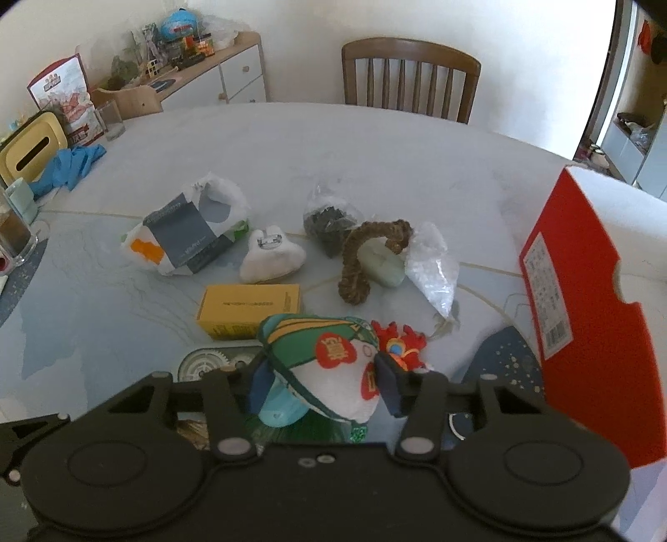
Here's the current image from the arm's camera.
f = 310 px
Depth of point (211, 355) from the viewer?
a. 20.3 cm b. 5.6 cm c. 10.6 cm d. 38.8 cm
a
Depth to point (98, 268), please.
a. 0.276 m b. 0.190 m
a
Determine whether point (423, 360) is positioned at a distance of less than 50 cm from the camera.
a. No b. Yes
b
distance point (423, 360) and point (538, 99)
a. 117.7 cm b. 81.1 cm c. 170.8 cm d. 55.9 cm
a
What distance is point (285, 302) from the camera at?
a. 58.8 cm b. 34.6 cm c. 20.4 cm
c
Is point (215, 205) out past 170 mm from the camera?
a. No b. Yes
b
